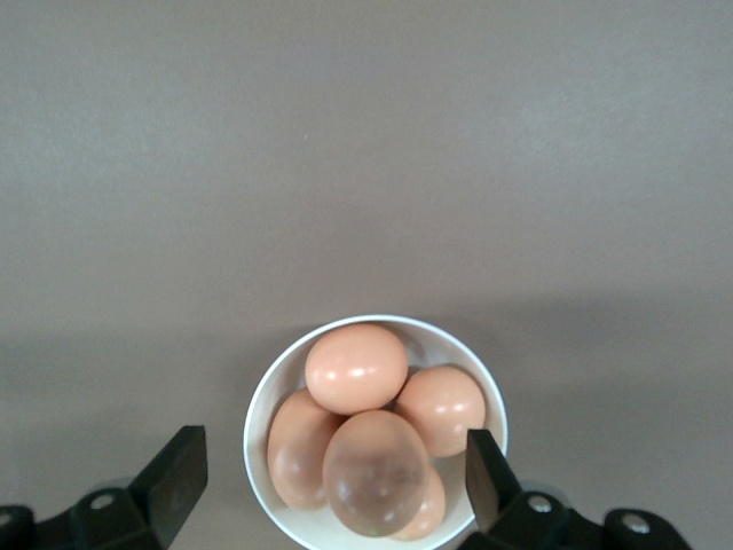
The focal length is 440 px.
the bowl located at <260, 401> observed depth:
7.8 in
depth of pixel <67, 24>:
8.2 in
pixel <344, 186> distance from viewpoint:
8.9 in
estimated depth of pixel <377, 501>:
6.3 in
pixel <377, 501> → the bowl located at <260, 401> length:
2.7 in
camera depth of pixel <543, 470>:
9.8 in
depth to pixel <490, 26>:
8.7 in
